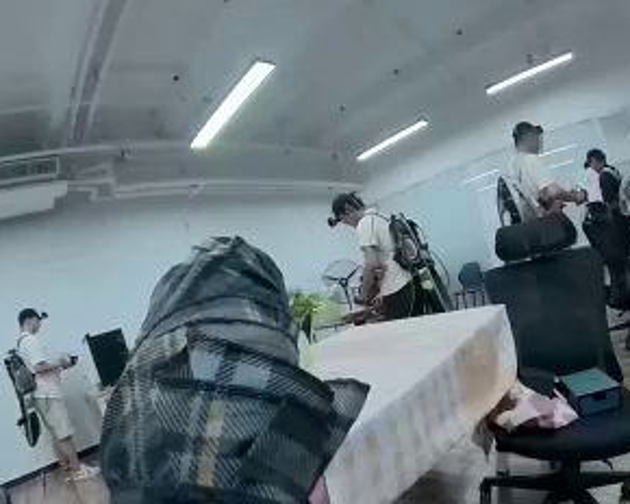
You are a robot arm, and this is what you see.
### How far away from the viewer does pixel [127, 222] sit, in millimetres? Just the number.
4104

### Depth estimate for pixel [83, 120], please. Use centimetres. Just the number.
322.8

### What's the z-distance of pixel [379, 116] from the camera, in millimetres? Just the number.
7291

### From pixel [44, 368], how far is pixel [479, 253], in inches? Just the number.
285.5

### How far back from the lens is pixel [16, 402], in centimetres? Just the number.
226.2

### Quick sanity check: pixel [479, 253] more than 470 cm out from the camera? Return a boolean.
true

